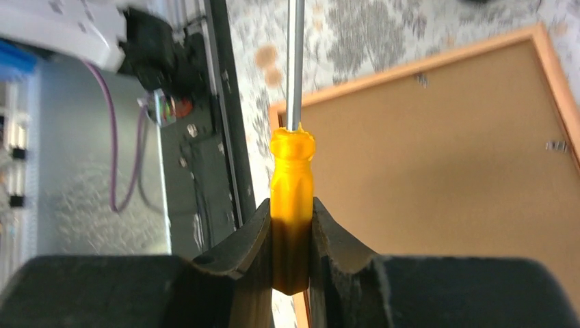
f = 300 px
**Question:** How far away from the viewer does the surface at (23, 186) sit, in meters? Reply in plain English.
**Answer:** Around 0.637m.

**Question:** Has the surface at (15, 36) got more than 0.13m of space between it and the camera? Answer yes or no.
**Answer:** Yes.

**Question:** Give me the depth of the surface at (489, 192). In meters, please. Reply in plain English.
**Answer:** I'd estimate 0.317m.

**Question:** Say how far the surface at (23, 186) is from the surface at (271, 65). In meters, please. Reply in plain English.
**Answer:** 0.617m

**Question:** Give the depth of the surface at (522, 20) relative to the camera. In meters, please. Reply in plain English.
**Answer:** I'd estimate 0.340m.

